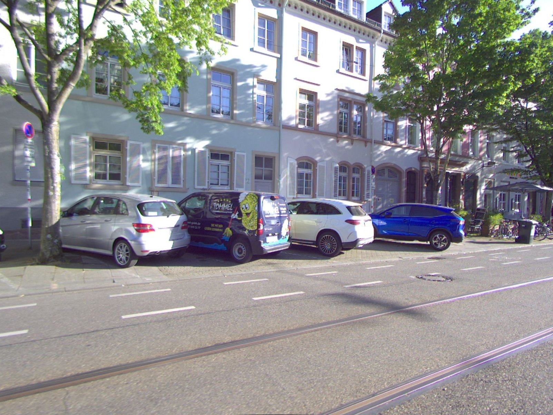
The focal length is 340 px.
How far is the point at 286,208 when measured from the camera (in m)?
9.76

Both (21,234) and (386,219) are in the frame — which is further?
(386,219)

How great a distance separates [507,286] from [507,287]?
0.48 feet

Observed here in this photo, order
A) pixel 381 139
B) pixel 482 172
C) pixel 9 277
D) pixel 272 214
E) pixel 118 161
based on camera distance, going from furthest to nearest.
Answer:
1. pixel 482 172
2. pixel 381 139
3. pixel 118 161
4. pixel 272 214
5. pixel 9 277

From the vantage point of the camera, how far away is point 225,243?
8.92 meters

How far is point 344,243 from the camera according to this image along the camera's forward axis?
394 inches

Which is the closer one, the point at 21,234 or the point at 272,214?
the point at 272,214

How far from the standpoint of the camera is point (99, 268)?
7.36 meters

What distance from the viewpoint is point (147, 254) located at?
7907mm

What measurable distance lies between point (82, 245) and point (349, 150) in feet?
45.3

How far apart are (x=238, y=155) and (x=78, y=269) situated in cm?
883

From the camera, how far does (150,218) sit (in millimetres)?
7740

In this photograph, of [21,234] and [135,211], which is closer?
[135,211]

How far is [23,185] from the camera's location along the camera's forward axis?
11.0 metres

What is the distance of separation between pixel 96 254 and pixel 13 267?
205 centimetres

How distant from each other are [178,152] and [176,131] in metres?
0.78

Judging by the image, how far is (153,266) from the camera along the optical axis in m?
7.91

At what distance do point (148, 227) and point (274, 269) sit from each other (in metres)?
3.07

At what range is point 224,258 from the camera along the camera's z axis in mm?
9077

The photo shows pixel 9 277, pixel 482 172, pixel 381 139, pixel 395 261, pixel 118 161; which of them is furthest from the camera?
pixel 482 172

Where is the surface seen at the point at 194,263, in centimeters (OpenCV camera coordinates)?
(-201, 132, 837)

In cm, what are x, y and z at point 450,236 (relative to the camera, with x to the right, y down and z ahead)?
(642, 101, 1247)

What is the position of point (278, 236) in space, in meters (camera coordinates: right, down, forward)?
(0.06, 0.75, 9.17)
